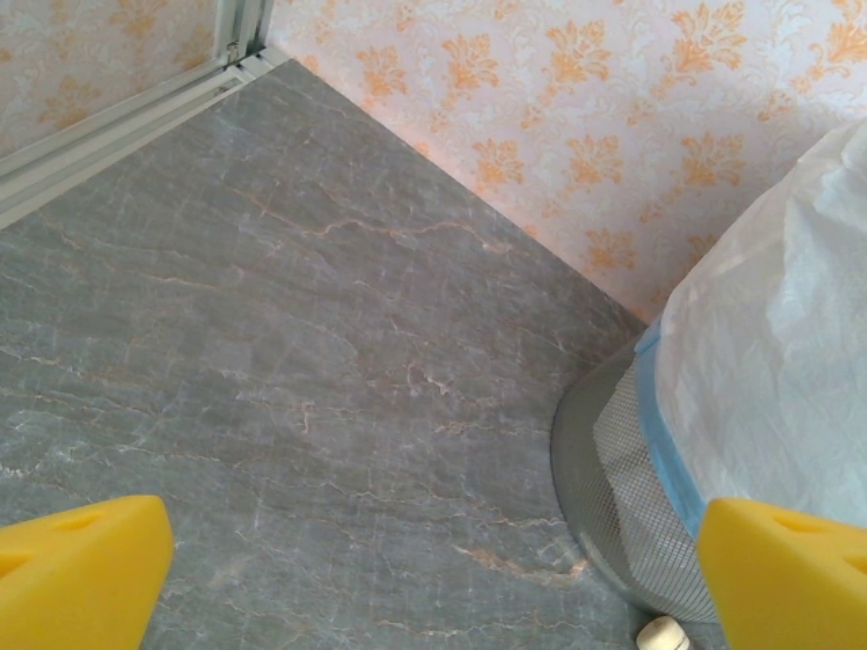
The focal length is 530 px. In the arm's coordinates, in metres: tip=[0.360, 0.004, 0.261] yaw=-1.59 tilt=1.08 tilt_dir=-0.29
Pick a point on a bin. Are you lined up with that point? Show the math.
Bin: at (615, 488)
Where the gripper would land, going straight down: (227, 614)
Offset right in the picture: about 0.228 m
Offset up in the picture: about 0.079 m
Picture right, in the arm's axes = (cos(yaw), sin(yaw)) = (cos(-1.59), sin(-1.59)) = (-0.019, -1.000)
Picture up, in the arm's axes = (-sin(yaw), cos(yaw)) = (1.000, -0.019)
Move = offset right * picture right + offset up * picture up = 0.228 * (-0.019, -1.000) + 0.079 * (1.000, -0.019) = (0.075, -0.230) m
New position = tip + move = (0.360, 0.004) + (0.075, -0.230) = (0.435, -0.226) m
Distance to move = sqrt(0.075^2 + (-0.230)^2) = 0.242 m
Lined up (within 0.02 m)? 0.242 >= 0.02, so no
